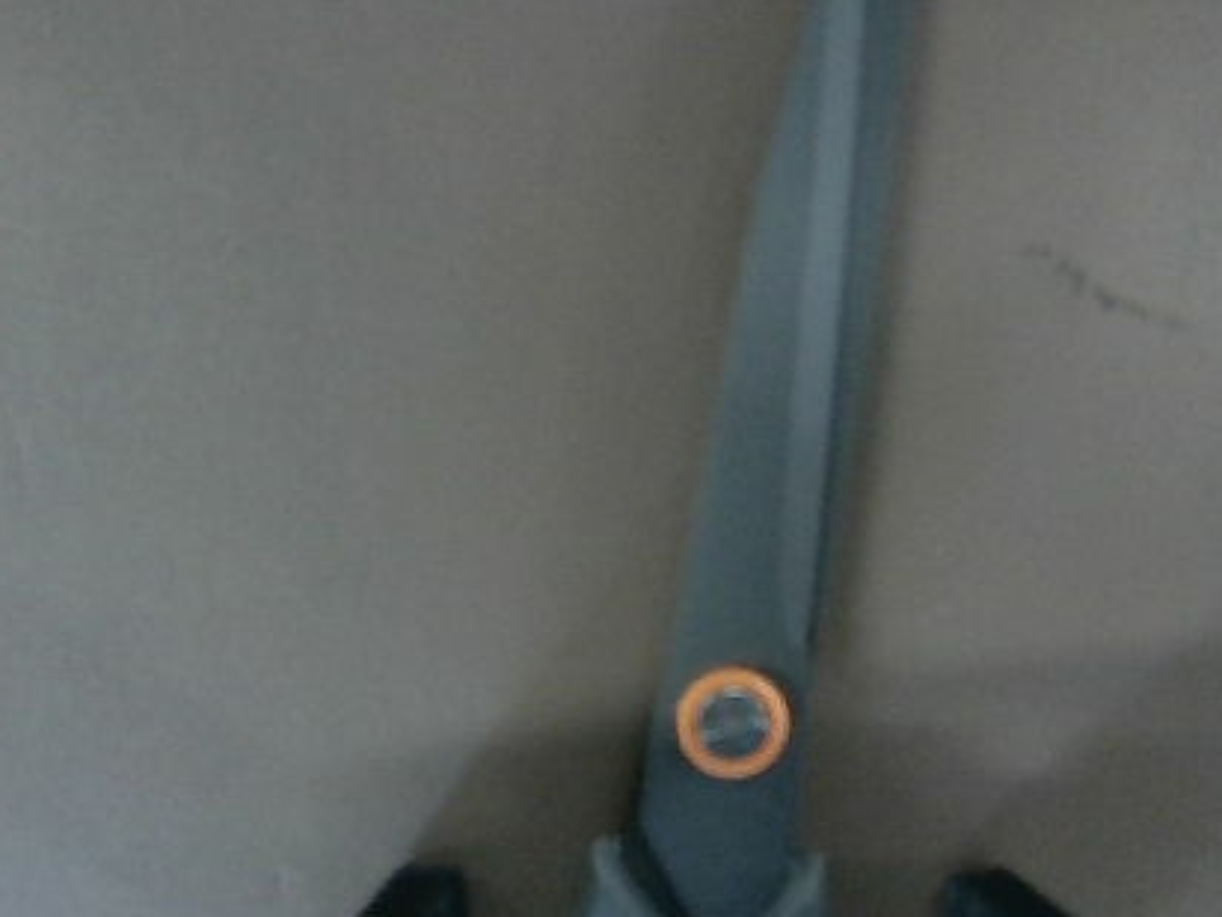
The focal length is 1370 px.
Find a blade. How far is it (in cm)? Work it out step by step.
Pixel: (716, 835)
Edge pixels: (721, 385), (850, 404)
Size in pixels = √((850 − 721)² + (404 − 385)²) = 130 px
Physical size ≈ 1.3 cm
Distance from the camera = focal length × physical size ÷ size in pixels = 1370 × 1.3 ÷ 130 = 13.7 cm
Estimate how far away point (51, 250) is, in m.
0.134
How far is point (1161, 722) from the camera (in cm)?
13.8
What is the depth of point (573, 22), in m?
0.129
